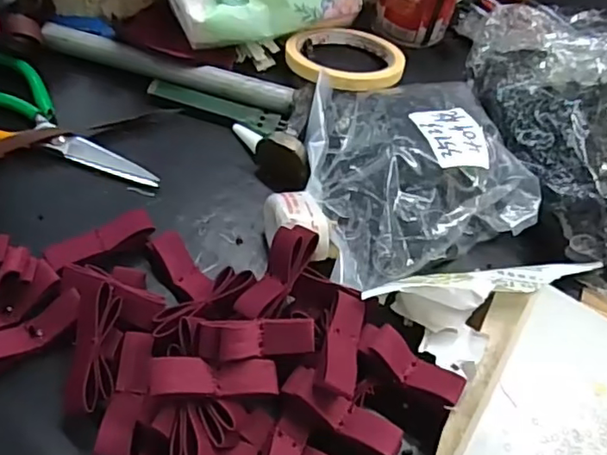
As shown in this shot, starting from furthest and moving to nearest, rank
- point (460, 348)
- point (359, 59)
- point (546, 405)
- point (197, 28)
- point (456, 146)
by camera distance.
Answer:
point (359, 59) → point (197, 28) → point (456, 146) → point (460, 348) → point (546, 405)

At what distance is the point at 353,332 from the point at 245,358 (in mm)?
63

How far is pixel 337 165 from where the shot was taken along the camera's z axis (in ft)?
1.31

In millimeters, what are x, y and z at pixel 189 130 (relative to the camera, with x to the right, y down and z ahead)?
(-85, -72, 432)

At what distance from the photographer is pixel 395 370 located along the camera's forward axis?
32.5 centimetres

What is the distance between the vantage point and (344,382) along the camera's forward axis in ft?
0.97

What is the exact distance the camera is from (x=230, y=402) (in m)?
0.30

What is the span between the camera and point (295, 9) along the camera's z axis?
452 mm

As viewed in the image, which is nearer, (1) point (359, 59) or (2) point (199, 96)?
(2) point (199, 96)

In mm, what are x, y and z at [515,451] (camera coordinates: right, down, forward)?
(99, 105, 286)

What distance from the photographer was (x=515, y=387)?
0.30 metres

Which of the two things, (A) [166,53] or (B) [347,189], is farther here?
(A) [166,53]

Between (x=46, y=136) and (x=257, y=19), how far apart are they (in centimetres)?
17.7

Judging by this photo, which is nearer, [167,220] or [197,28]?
[167,220]

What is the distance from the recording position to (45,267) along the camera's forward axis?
333 millimetres

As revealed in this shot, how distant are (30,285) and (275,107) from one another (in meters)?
0.21

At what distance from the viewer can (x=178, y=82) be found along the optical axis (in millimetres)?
439

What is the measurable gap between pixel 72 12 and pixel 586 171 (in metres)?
0.40

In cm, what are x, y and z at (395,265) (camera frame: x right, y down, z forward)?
(5.5, 2.3, 36.4)

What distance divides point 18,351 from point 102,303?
55 millimetres

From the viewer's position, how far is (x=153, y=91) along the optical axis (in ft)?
1.44

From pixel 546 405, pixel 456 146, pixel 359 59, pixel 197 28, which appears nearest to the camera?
pixel 546 405

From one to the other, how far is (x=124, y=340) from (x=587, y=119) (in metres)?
0.32
